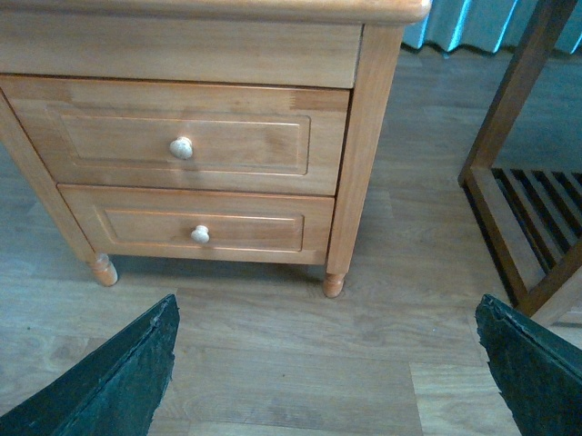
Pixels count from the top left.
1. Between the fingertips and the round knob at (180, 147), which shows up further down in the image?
In the image, the fingertips appear further down.
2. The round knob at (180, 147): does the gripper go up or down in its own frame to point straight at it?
The gripper should go down.
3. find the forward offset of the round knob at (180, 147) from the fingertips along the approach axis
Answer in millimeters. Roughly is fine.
About 319 millimetres.
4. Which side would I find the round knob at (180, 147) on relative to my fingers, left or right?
I'd say left.
